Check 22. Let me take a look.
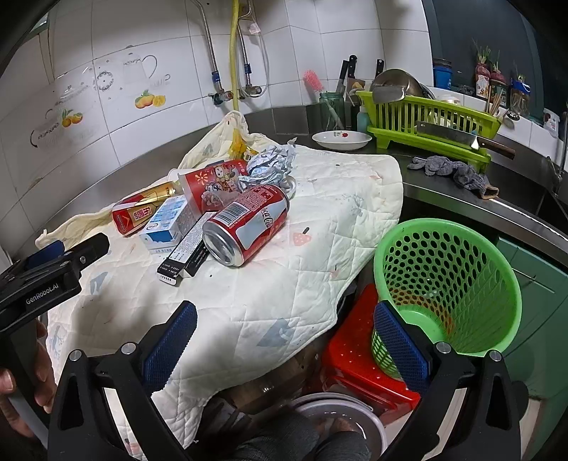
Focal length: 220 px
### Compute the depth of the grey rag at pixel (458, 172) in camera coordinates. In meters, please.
0.351 m

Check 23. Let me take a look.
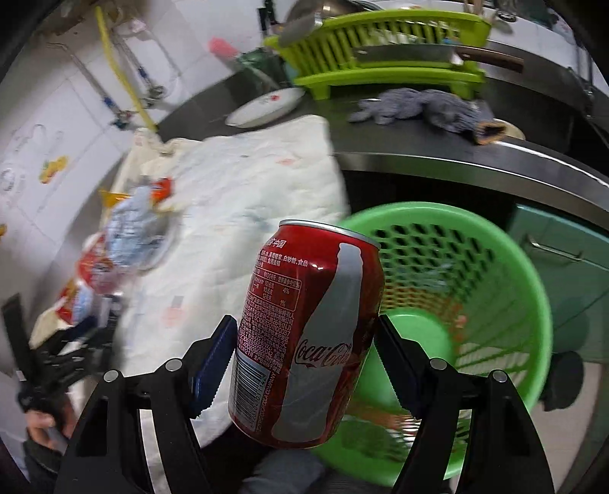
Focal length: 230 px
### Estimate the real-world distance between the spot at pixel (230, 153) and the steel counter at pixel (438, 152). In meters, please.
0.339 m

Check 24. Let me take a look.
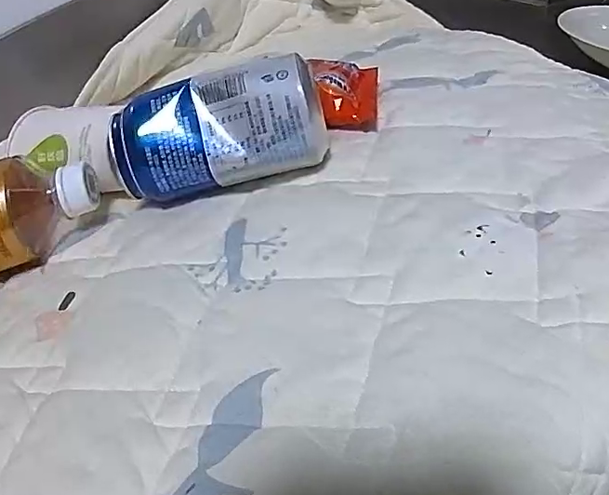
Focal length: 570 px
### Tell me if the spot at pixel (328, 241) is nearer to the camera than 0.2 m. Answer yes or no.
No

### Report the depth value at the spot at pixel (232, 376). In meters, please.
0.212 m

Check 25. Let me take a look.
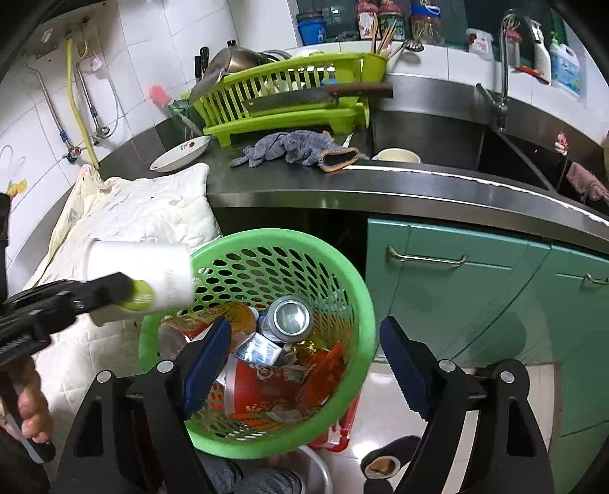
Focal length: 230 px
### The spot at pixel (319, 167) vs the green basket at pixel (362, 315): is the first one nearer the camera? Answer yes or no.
No

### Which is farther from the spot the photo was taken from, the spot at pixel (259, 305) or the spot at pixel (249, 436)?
The spot at pixel (259, 305)

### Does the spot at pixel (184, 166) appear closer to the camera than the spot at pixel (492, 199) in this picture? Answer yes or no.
No

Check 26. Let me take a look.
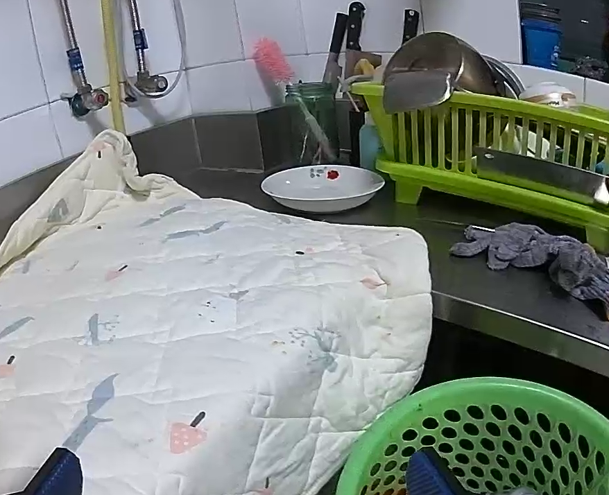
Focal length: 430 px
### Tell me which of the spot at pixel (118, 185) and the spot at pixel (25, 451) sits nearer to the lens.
The spot at pixel (25, 451)

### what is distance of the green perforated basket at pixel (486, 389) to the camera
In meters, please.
0.332 m

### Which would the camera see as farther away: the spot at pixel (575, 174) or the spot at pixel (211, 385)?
The spot at pixel (575, 174)

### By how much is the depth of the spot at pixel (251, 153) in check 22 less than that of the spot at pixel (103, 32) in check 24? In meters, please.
0.159 m

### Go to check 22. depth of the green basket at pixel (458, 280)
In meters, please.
0.338 m

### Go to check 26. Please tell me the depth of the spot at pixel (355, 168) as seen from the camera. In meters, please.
0.717 m

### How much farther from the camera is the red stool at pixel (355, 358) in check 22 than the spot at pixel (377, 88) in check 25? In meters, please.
0.102 m

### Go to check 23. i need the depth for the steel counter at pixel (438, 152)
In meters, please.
0.230 m

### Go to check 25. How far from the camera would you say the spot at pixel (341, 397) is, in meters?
0.160 m

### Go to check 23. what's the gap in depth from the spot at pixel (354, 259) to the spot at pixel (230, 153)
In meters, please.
0.290 m

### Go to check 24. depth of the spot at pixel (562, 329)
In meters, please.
0.197 m

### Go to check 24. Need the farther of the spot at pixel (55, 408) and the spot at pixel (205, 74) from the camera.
The spot at pixel (205, 74)

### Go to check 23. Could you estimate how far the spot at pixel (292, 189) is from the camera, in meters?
0.303 m

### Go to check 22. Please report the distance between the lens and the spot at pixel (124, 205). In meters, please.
0.331 m

